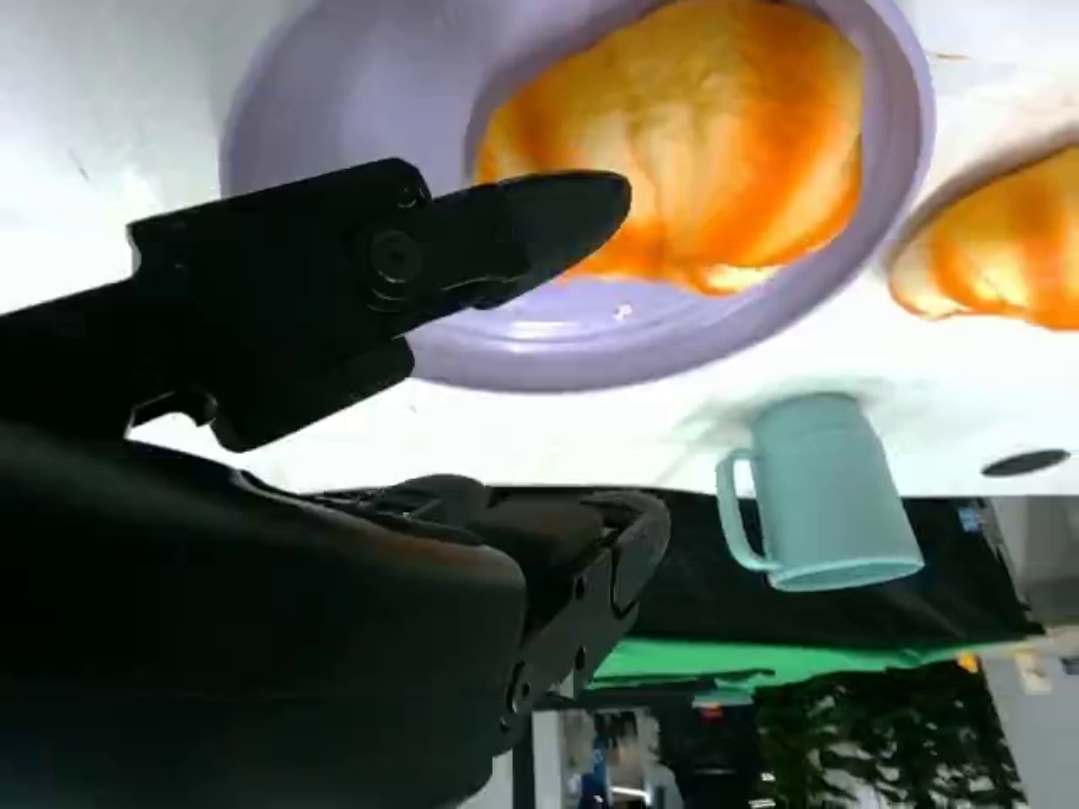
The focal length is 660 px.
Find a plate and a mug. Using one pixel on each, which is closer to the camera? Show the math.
Plate: at (358, 83), depth ≈ 16.5 cm
Mug: at (837, 531), depth ≈ 33.3 cm
Compare the depths: 16.5 < 33.3
Closer: plate
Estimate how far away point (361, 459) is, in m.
0.402
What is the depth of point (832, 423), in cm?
35.6
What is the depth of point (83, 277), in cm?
23.4
